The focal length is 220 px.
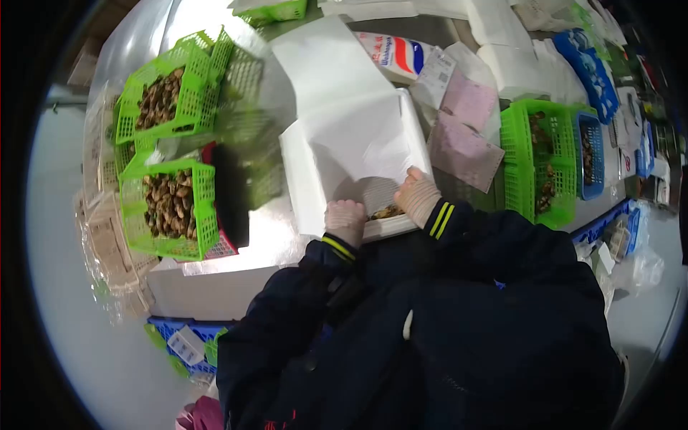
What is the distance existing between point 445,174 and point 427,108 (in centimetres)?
18.0

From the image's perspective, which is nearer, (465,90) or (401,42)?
(401,42)

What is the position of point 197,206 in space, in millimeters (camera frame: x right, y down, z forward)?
(-321, -18, 348)

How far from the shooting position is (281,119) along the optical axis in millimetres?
508

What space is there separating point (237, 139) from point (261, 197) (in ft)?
0.58

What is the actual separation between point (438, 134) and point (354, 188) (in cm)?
25.0

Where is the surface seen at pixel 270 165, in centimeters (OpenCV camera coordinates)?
(-23.5, -12.8, 53.4)

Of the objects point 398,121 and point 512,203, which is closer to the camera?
point 398,121

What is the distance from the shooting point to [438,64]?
43.5 cm

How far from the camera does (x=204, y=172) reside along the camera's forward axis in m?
0.38

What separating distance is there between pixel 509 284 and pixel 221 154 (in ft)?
2.29

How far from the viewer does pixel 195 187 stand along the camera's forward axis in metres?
0.34

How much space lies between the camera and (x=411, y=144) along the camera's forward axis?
43.3 centimetres

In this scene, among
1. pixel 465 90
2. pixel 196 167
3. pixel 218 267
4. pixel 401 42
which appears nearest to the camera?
pixel 196 167

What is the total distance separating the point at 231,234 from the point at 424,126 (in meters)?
0.59

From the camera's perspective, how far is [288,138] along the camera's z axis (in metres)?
0.47

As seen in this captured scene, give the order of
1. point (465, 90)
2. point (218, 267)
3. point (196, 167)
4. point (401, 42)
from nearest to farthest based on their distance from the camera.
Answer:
point (196, 167)
point (401, 42)
point (465, 90)
point (218, 267)

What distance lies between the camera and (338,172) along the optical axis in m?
0.47

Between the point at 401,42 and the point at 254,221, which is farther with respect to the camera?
the point at 254,221

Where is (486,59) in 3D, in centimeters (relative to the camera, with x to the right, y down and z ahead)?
(36.1, -44.6, 43.5)

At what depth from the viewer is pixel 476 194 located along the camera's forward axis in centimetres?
56.3

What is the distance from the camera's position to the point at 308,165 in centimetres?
42.8

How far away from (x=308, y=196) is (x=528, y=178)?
0.53 metres
